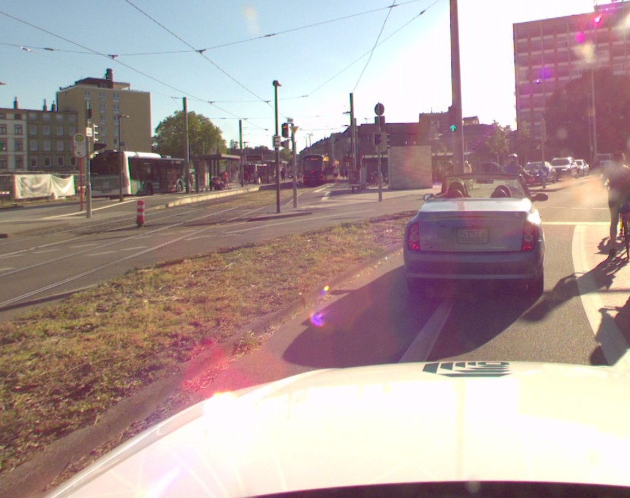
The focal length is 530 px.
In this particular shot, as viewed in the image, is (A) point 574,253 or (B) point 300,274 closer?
(B) point 300,274

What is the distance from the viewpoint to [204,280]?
7.43m

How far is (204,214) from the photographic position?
2320 centimetres

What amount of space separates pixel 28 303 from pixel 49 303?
1.04ft

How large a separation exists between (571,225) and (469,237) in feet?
23.1

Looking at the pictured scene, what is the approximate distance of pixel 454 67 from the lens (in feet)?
50.3

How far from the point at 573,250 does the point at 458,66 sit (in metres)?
8.94

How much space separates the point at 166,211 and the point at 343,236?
18336 millimetres

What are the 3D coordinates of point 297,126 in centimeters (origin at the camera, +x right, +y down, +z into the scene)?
(-63, -504, 2257)

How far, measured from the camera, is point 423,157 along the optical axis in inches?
1332

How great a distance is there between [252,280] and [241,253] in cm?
229

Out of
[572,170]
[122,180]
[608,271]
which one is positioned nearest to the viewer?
[608,271]

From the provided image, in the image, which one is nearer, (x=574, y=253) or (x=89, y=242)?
(x=574, y=253)

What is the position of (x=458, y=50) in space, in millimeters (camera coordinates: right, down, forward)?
(4368, -6016, 15280)

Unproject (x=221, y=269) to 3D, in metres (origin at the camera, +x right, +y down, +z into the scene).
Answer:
(-1.17, 0.24, 8.13)

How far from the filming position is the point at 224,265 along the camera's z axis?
8.50 m

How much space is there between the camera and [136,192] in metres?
39.6

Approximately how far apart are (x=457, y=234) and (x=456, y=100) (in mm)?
10957

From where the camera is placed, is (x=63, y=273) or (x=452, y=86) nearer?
(x=63, y=273)

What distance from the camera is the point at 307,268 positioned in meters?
7.74

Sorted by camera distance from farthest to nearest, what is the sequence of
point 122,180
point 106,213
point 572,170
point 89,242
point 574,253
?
point 122,180 > point 572,170 > point 106,213 > point 89,242 > point 574,253

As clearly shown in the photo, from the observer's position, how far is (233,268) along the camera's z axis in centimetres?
790

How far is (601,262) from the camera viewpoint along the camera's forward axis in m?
7.19
